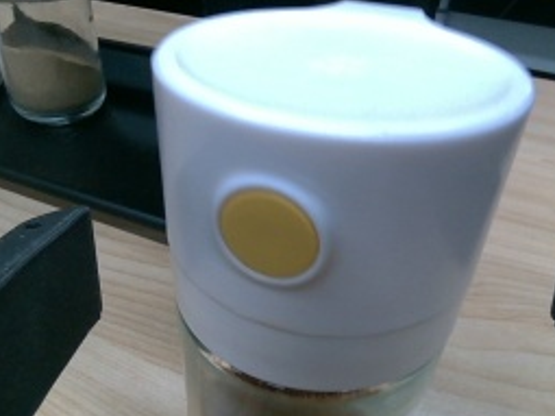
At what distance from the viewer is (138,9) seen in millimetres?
577

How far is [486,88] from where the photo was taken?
0.212 ft

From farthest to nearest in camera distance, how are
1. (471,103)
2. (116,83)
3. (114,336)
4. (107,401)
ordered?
1. (116,83)
2. (114,336)
3. (107,401)
4. (471,103)

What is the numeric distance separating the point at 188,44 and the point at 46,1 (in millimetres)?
228

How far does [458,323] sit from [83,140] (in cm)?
23.3

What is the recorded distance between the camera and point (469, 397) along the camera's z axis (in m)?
0.172

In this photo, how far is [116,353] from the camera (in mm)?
181

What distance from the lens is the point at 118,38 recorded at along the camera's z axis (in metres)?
0.485

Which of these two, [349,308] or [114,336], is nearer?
[349,308]

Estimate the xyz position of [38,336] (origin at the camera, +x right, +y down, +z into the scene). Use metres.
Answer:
(-0.037, 0.020, 0.074)

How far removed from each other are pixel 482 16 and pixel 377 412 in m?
1.835

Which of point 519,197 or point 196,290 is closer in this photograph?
point 196,290

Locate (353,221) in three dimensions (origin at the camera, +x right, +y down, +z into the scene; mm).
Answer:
(9, 2, 58)

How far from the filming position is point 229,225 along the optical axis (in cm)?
6.3

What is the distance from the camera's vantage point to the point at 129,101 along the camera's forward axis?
1.099ft

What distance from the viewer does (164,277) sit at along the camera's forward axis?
214mm

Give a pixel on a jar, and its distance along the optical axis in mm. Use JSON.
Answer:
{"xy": [334, 212], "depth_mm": 57}

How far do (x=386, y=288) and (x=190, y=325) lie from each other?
0.040 meters
